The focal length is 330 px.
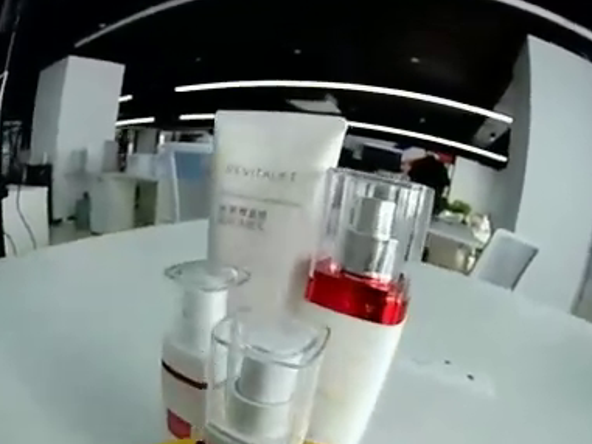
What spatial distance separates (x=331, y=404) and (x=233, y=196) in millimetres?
91

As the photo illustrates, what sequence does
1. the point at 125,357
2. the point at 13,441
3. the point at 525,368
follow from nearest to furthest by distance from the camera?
the point at 13,441, the point at 125,357, the point at 525,368

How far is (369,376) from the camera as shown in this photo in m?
0.10

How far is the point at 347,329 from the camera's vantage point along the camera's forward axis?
4.14 inches

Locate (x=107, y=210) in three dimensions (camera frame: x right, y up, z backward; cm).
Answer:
(-206.8, 21.6, -326.1)

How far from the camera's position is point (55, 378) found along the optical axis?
7.01 inches

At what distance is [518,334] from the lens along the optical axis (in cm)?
44.0

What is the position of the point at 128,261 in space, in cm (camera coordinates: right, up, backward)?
(-26.8, -5.6, -47.8)

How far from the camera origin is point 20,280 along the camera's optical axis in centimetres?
33.5

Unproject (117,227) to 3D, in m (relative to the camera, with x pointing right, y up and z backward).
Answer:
(-2.002, 0.011, -3.349)

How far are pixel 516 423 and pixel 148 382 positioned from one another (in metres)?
0.33

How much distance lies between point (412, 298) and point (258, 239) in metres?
0.46

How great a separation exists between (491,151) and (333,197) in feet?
21.44

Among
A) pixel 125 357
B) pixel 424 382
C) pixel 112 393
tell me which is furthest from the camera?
pixel 424 382

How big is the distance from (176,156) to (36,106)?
4.51 metres

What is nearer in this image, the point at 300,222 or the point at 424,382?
the point at 300,222

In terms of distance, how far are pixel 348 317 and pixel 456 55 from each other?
403.7cm

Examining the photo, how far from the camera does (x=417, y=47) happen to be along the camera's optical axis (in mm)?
3215

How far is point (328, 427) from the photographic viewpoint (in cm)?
10.8

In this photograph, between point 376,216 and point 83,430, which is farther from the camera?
point 83,430

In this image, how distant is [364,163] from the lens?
5.03m

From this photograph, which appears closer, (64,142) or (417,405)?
(417,405)

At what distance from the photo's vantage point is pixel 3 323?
22.5 centimetres
